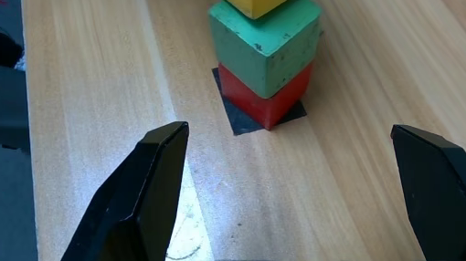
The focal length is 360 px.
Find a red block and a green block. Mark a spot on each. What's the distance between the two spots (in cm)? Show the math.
Red block: pixel (268, 111), depth ≈ 20.8 cm
Green block: pixel (268, 49), depth ≈ 16.4 cm
Offset across the image ≈ 2.7 cm
Depth offset = 20.8 − 16.4 = 4.4 cm
Total distance = √(offset across the image² + depth offset²) = √(2.7² + 4.4²) = 5.2 cm
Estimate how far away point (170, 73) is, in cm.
24.7
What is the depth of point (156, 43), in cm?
25.9
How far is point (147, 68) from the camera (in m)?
0.249
